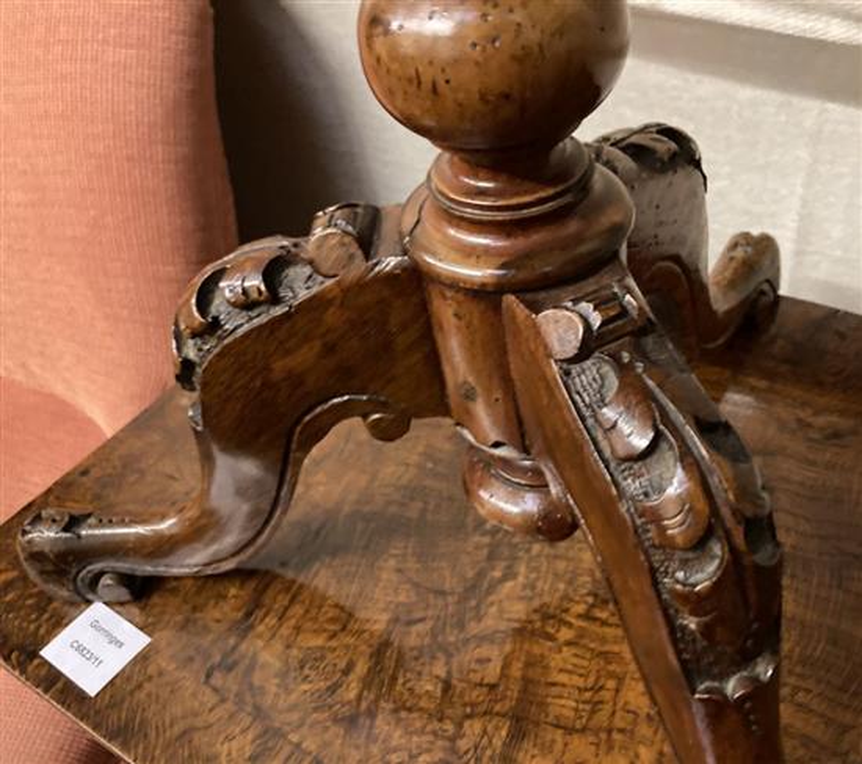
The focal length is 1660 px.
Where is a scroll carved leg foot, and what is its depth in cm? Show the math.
Pixel: (257, 403)
Edges: (72, 595), (398, 247)
Apparent size = sqrt((398 - 72)^2 + (595 - 247)^2) = 477 px
Physical size ≈ 25.8 cm
Depth = focal length * physical size / apparent size = 1660 * 25.8 / 477 = 89.8 cm
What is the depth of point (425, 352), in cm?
87.8
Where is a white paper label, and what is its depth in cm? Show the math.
Pixel: (94, 647)
Edges: (54, 665), (140, 629)
Apparent size = sqrt((140 - 54)^2 + (665 - 629)^2) = 93 px
Physical size ≈ 5.4 cm
Depth = focal length * physical size / apparent size = 1660 * 5.4 / 93 = 96.4 cm
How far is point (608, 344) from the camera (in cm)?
78.7
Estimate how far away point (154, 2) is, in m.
1.159
